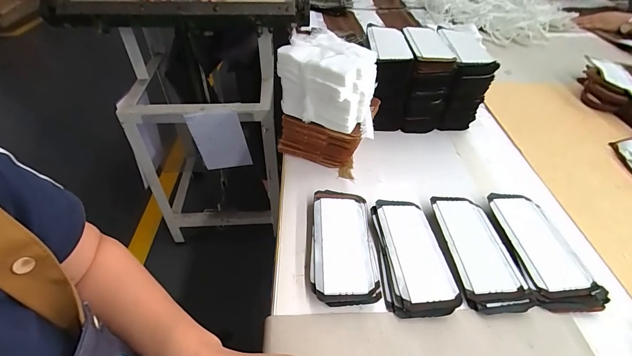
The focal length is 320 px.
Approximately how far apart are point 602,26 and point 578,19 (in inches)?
3.06

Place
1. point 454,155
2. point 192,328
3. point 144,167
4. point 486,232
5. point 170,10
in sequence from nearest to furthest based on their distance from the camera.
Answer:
point 192,328 → point 486,232 → point 454,155 → point 170,10 → point 144,167

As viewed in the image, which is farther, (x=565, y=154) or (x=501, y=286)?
(x=565, y=154)

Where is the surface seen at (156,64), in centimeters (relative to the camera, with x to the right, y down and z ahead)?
(-54.6, -38.7, 108.4)

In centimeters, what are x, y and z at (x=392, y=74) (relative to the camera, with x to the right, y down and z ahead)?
(13.3, -17.8, 54.7)

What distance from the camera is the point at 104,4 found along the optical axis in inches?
28.95

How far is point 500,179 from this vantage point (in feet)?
1.866

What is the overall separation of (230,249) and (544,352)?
3.553 ft

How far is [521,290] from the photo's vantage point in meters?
0.390

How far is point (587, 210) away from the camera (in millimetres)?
529

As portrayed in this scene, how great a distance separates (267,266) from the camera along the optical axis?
1269 millimetres

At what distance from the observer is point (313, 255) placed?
418 mm

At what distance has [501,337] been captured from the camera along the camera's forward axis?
364 millimetres

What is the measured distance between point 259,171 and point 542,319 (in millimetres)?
978

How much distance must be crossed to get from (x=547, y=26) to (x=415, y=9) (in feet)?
1.481

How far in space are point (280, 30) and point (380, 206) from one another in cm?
58.8

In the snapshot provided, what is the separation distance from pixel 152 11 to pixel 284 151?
0.521 metres

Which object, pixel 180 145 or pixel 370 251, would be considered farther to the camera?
pixel 180 145

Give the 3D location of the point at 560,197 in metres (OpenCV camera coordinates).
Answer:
(0.428, 0.034, 0.554)

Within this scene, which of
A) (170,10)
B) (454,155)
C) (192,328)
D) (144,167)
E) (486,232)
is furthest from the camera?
(144,167)

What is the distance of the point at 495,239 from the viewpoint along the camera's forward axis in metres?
0.450

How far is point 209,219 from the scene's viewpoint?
118.7cm
